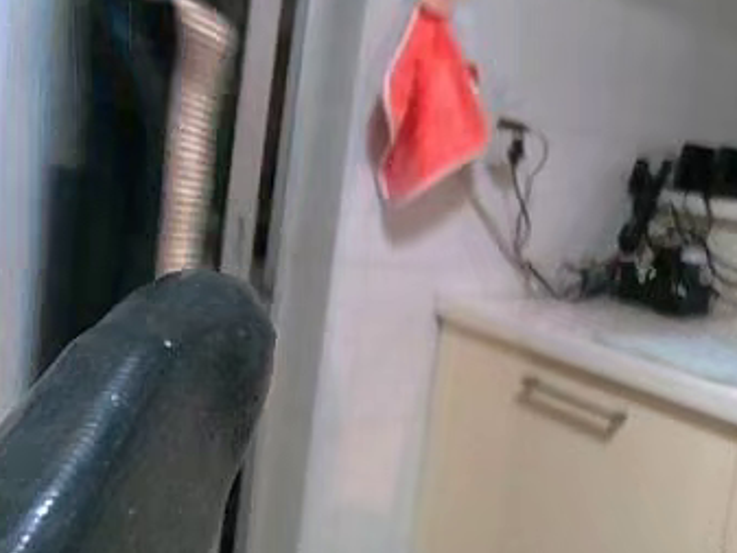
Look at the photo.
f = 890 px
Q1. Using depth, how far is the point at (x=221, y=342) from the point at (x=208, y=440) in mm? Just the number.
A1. 9

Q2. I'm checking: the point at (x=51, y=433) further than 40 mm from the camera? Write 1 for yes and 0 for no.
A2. 1

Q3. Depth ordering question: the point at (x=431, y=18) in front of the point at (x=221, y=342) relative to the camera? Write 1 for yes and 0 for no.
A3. 0

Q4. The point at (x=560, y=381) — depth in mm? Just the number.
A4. 1193

